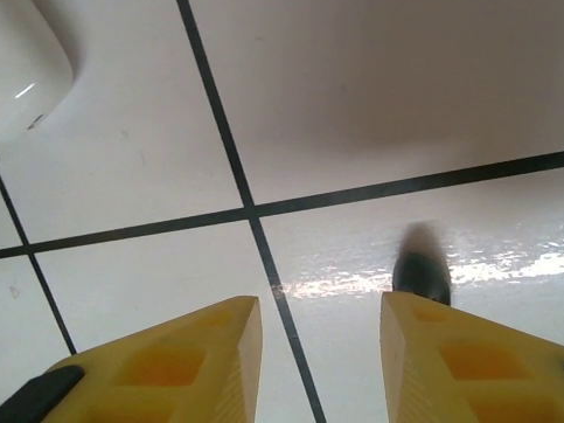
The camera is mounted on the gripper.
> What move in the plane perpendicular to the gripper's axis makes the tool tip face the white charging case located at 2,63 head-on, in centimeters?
9.2 cm to the left and 3.5 cm up.
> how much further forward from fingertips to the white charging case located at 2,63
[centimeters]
6.1 cm.
